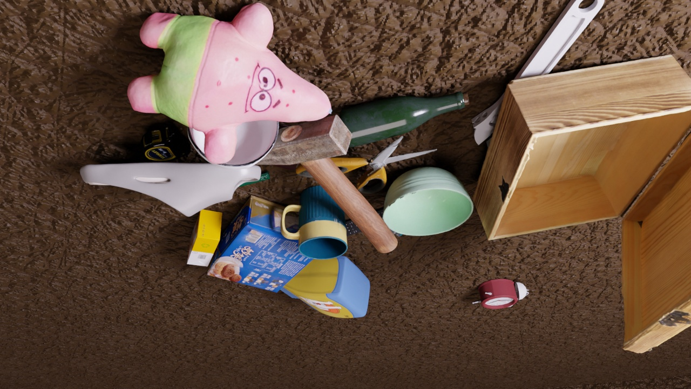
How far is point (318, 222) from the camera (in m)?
0.819
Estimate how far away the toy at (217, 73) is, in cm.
58.6
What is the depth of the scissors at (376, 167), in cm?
76.6
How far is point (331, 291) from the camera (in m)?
1.078
